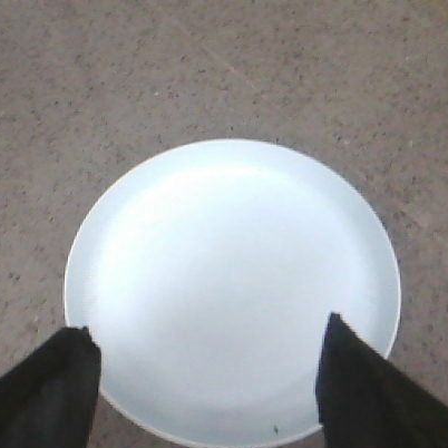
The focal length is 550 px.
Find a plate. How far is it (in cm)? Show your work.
Location: (211, 266)
Opposite edges: (119, 411), (337, 175)
Apparent size = √((337 - 119)² + (411 - 175)²) = 321 px
Physical size ≈ 18.0 cm
Distance = focal length × physical size / apparent size = 550 × 18.0 / 321 = 30.8 cm
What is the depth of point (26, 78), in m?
0.39
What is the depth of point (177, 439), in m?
0.27
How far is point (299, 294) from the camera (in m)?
0.31
